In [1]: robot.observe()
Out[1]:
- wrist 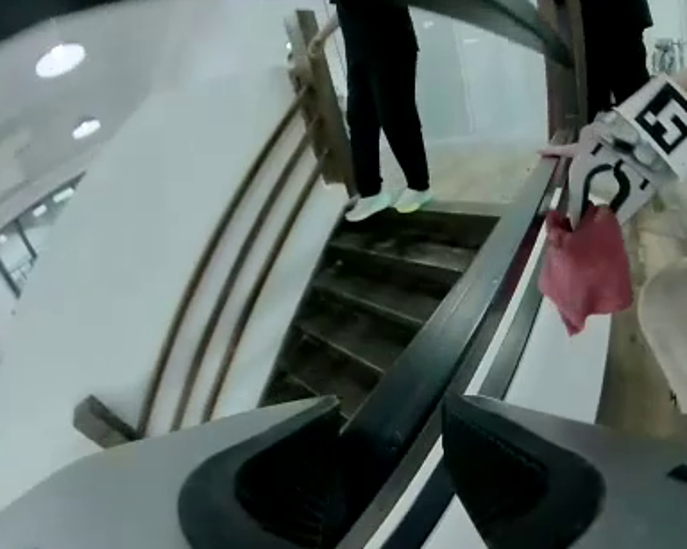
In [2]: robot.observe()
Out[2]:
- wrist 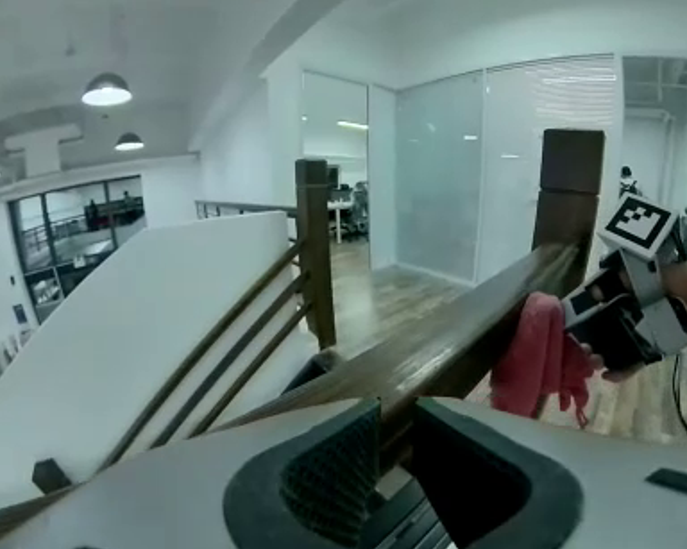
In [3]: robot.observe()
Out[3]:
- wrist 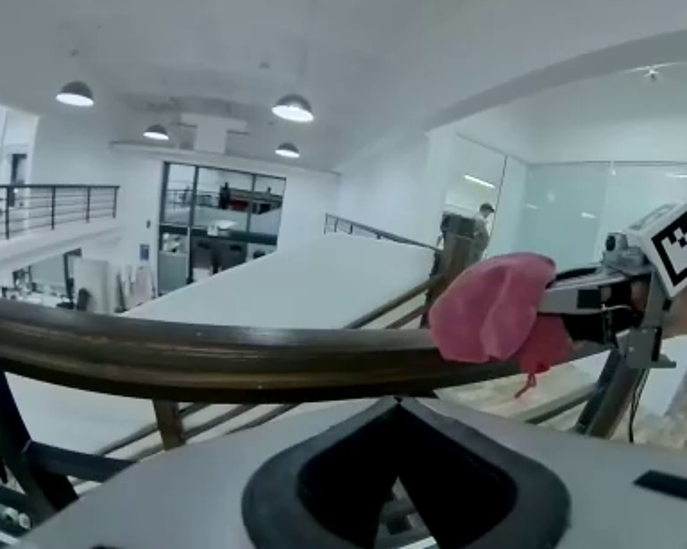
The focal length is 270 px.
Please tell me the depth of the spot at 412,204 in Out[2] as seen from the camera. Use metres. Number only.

3.5

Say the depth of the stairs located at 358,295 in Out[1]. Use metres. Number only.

1.5

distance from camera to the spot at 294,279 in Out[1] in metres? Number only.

1.8

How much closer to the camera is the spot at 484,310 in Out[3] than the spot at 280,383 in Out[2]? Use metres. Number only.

1.7

